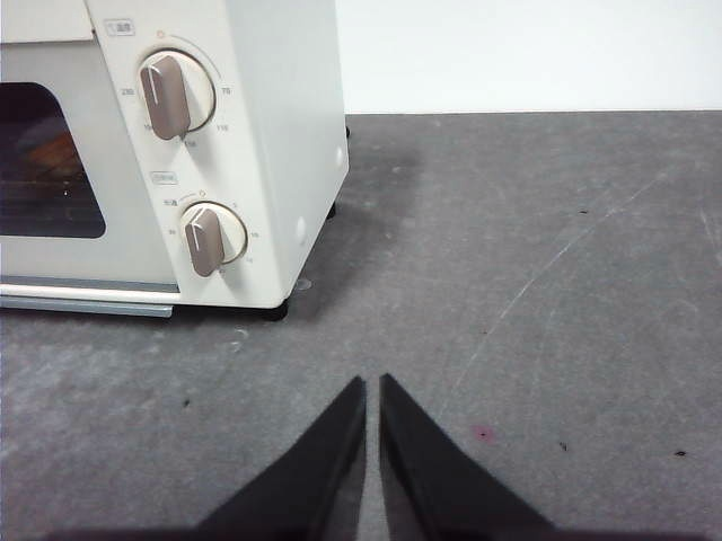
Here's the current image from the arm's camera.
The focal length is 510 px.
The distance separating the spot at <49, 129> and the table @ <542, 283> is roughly 30.7 cm.
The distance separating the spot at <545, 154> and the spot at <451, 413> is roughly 37.4 cm.
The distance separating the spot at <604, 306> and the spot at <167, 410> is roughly 26.8 cm.
